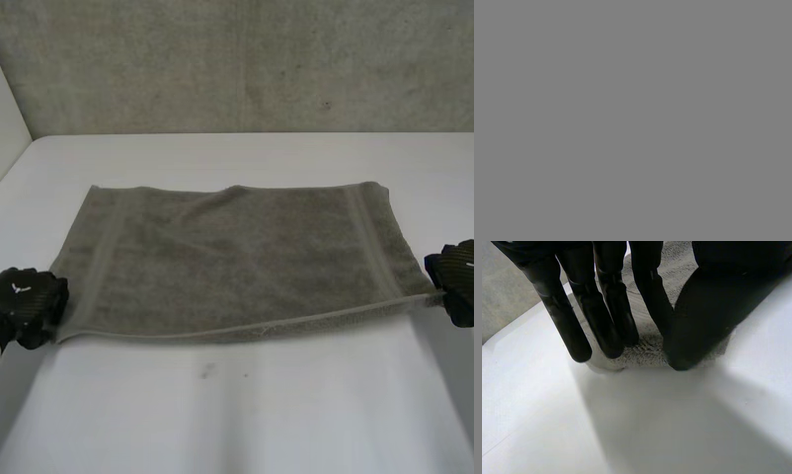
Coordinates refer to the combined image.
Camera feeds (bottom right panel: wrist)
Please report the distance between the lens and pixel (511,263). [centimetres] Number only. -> 56.4
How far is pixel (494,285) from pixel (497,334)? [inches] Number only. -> 5.4
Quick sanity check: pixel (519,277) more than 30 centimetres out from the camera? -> yes
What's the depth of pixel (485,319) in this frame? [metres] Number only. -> 0.587
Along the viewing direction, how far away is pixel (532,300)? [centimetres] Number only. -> 62.1
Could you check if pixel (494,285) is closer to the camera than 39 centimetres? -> no
